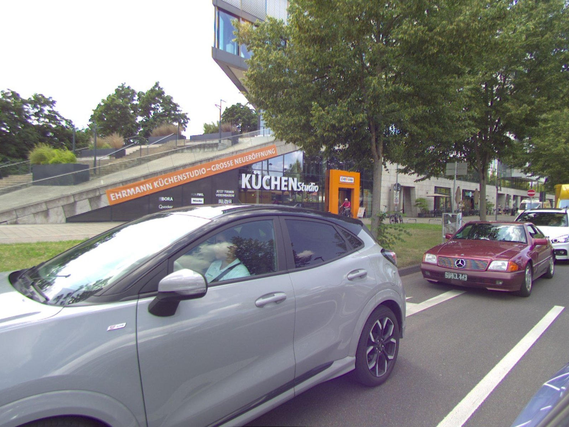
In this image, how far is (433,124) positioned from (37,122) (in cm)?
4515

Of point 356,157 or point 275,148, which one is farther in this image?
point 275,148

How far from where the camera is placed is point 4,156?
3553 cm

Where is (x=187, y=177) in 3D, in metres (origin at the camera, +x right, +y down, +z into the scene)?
(-5.85, -2.10, 21.00)

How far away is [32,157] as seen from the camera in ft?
67.1

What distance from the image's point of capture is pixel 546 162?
1251 inches

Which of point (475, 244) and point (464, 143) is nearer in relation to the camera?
point (475, 244)

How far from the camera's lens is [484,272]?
6.25 meters

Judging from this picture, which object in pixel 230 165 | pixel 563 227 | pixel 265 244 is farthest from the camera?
pixel 230 165

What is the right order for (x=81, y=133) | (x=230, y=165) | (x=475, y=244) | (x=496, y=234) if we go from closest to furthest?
1. (x=475, y=244)
2. (x=496, y=234)
3. (x=230, y=165)
4. (x=81, y=133)

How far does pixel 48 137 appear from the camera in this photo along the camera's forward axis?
4307 centimetres

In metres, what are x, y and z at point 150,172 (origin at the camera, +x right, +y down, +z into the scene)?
(-7.68, -2.28, 19.87)

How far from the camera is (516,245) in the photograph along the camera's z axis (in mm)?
6870

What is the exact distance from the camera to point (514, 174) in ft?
235

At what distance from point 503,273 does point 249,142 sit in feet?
73.2

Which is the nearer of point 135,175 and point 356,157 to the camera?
point 356,157

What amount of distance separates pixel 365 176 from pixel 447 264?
47.5 m

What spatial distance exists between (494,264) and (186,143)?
24.6m

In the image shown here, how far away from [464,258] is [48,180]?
2205 centimetres

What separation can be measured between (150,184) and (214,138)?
26.6 feet

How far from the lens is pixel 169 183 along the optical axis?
20275 millimetres

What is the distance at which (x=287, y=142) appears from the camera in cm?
992

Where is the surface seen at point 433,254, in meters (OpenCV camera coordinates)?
(2.96, 0.79, 7.15)
